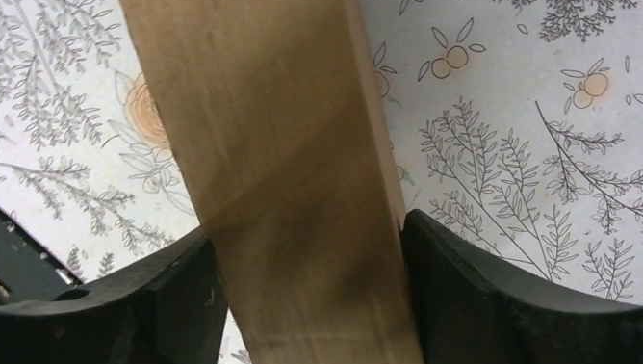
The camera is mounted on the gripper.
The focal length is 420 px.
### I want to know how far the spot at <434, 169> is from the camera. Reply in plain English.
The camera is 196 mm from the spot at <434, 169>.

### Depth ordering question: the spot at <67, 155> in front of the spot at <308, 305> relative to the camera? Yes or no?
no

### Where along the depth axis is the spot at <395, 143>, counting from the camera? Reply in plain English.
194 mm or so.

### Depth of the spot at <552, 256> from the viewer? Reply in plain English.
The depth is 207 mm.

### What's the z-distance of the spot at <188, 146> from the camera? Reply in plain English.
103 mm.

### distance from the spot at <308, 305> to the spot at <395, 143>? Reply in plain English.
I get 101 mm.

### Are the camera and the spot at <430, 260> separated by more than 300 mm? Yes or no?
no

